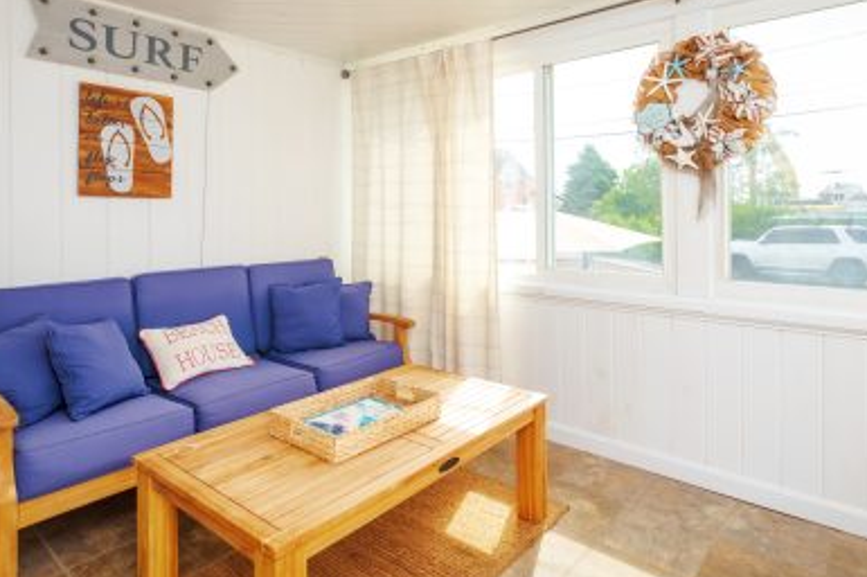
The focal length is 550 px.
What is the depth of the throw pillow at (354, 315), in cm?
322.5
